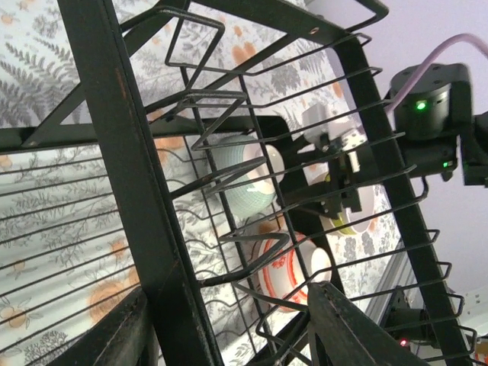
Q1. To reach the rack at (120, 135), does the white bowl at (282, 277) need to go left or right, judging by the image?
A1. left

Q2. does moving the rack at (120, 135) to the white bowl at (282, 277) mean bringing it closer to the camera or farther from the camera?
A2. farther

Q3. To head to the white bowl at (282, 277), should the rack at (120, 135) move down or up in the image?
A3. down

